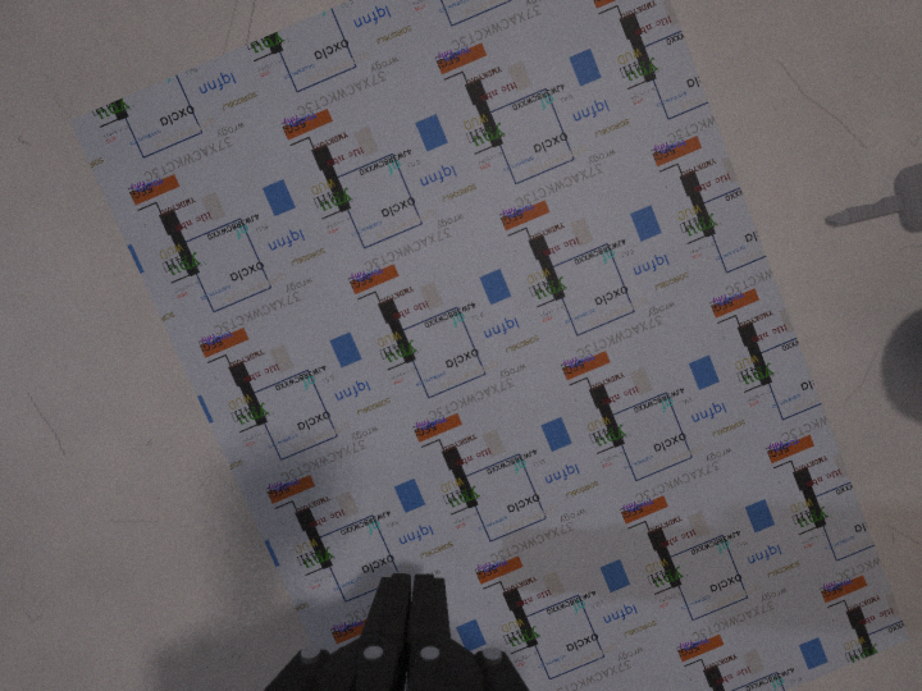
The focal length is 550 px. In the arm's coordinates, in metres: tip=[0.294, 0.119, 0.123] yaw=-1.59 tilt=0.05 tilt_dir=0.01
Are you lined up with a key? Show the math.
Key: at (891, 204)
Going straight down, the gripper lands at: (418, 561)
Gap right in the picture ≈ 0.168 m
Gap up in the picture ≈ 0.134 m
Picture right, in the arm's axes = (cos(yaw), sin(yaw)) = (cos(-1.59), sin(-1.59)) = (-0.019, -1.000)
Picture up, in the arm's axes = (-sin(yaw), cos(yaw)) = (1.000, -0.019)
Move = gap right × picture right + gap up × picture up = 0.168 × (-0.019, -1.000) + 0.134 × (1.000, -0.019) = (0.131, -0.171) m
Goal = tip + move = (0.294, 0.119) + (0.131, -0.171) = (0.425, -0.052) m
Length of the move = √(0.131² + (-0.171)²) = 0.215 m
Lined up (within 0.02 m)? 0.215 ≥ 0.02, so no
